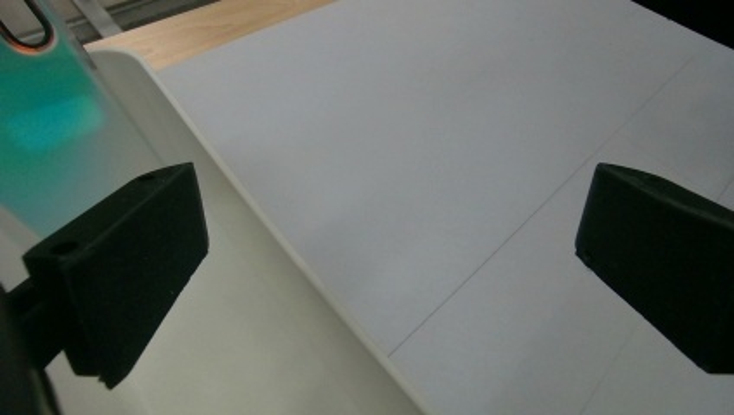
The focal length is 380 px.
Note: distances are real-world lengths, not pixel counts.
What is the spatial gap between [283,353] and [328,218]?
0.09 metres

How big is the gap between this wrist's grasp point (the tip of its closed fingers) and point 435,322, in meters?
0.14

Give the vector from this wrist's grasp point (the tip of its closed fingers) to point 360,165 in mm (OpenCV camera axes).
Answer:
(-9, -28, 178)

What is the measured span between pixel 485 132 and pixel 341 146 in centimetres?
12.4

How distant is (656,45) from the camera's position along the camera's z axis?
0.42 metres

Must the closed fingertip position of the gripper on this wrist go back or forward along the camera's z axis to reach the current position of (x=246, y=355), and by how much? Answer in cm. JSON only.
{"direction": "forward", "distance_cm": 9.5}

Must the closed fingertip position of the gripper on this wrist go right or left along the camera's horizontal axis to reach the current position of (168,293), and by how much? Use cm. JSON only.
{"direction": "left", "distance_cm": 4.5}

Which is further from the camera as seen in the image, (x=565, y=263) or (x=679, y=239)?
(x=565, y=263)

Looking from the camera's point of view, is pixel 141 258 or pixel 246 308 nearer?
pixel 141 258

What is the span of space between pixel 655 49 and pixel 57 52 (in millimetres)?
540

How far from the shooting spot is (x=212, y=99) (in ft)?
1.01

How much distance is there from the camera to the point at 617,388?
8.51 inches

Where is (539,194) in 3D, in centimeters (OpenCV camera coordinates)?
(13.3, -1.0, 28.9)

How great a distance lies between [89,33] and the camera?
1173 mm

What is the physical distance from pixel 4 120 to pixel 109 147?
4.6cm

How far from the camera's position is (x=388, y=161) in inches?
11.46

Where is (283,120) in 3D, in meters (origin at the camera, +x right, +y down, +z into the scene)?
(-0.068, -0.071, 0.303)

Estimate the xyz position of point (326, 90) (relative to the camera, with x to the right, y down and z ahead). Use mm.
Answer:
(-36, -102, 327)

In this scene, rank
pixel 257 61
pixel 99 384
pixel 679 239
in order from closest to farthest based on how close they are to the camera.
pixel 679 239, pixel 99 384, pixel 257 61

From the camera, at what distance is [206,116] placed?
0.30 metres

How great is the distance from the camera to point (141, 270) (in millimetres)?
67

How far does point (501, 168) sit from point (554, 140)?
66 mm

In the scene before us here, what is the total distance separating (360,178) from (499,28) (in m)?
0.27

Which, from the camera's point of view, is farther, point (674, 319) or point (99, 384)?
point (99, 384)

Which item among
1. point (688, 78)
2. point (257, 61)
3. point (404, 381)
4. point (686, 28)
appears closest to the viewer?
point (404, 381)

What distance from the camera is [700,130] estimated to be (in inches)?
13.79

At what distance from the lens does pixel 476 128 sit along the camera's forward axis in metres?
0.32
